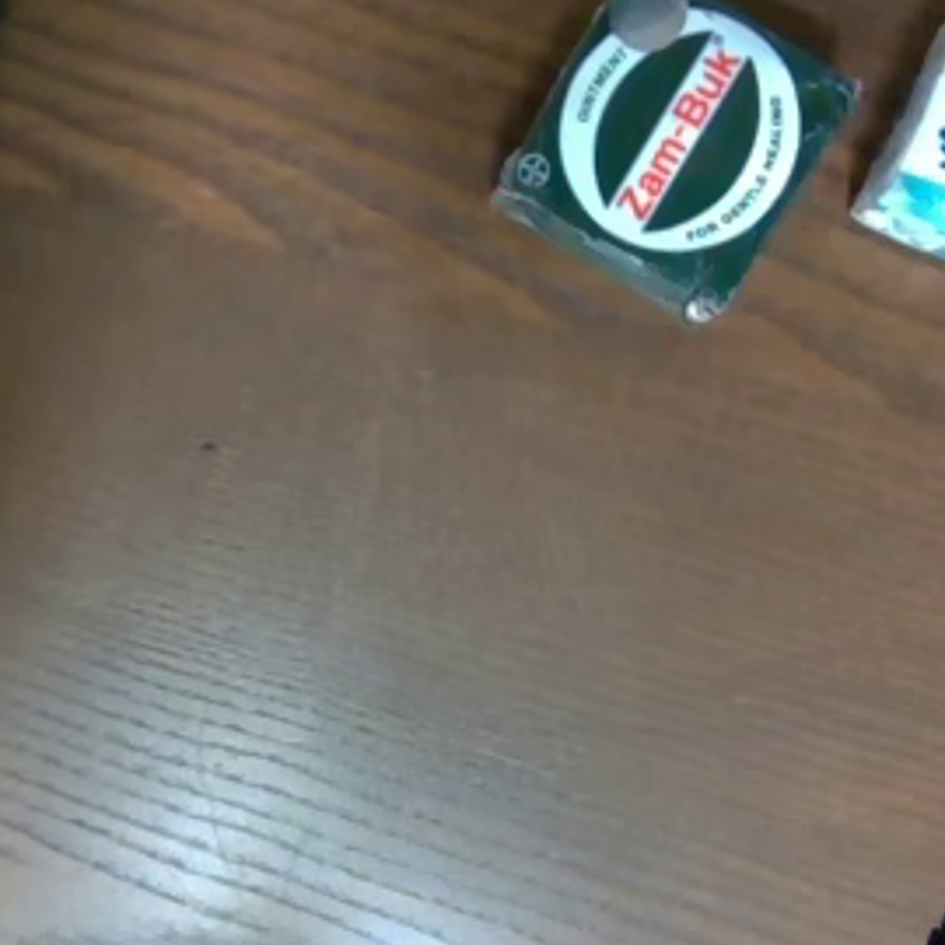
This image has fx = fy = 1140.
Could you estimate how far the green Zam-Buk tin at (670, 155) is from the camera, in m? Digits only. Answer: 0.26
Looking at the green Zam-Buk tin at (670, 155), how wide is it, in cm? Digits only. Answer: 6
